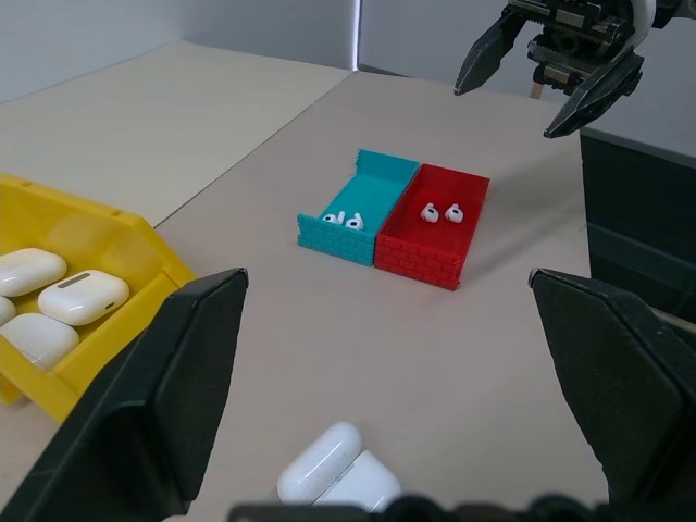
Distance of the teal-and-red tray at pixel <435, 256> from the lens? 323 millimetres.
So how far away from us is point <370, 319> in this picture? 312 millimetres.
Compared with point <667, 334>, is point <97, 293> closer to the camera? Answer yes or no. No.
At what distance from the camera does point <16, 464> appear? 221 millimetres.
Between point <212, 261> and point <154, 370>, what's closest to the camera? Point <154, 370>.
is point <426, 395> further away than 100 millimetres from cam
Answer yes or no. Yes.
